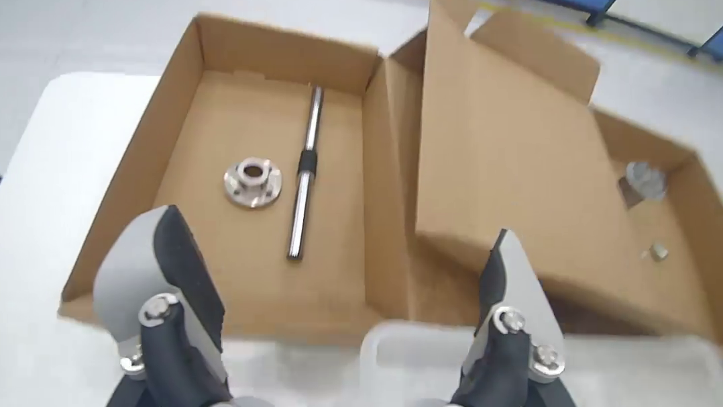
Query: Tapping the round flange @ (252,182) on its left edge sends it which way, away from the centre or toward the centre of the image?
A) away from the centre
B) toward the centre
Result: B)
Query: Moving the round flange the least distance sideways to touch a side border, which border, right or left, would it touch?
A) right
B) left
Result: B)
